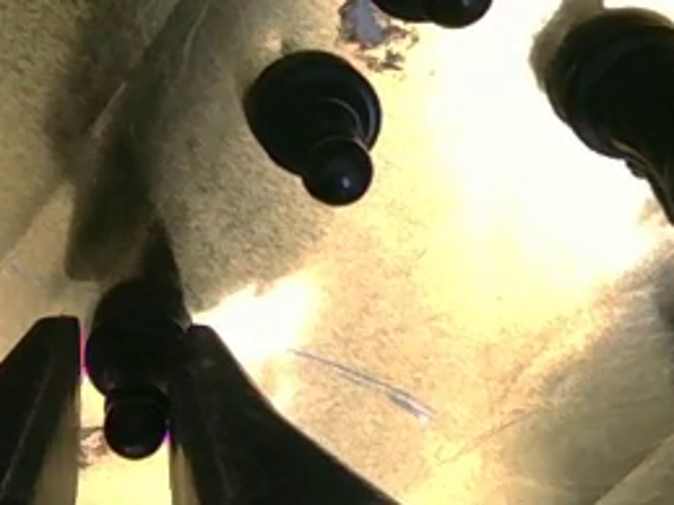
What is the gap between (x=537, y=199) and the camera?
6.31 inches

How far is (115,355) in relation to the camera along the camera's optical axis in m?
0.153

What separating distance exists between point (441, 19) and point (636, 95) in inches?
1.20

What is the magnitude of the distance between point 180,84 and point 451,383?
0.061 m

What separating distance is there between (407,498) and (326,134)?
0.069 metres

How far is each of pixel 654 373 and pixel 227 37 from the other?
8.2 centimetres

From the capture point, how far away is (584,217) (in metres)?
0.163

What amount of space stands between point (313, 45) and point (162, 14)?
0.065 ft

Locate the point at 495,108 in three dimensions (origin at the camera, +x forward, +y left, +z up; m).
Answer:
(0.153, -0.020, 0.019)

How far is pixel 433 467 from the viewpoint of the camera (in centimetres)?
17.9

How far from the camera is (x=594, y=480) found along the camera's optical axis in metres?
0.184

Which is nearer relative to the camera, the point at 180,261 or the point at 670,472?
the point at 180,261

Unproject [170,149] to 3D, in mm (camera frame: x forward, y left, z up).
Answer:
(150, 22, 14)

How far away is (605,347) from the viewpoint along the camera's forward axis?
173 mm

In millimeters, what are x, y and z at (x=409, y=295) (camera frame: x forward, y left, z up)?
(165, -10, -6)

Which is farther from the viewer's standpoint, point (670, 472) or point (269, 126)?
point (670, 472)

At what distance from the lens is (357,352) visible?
0.168 metres

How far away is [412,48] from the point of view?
0.148m

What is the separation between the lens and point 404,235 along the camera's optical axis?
16.0cm
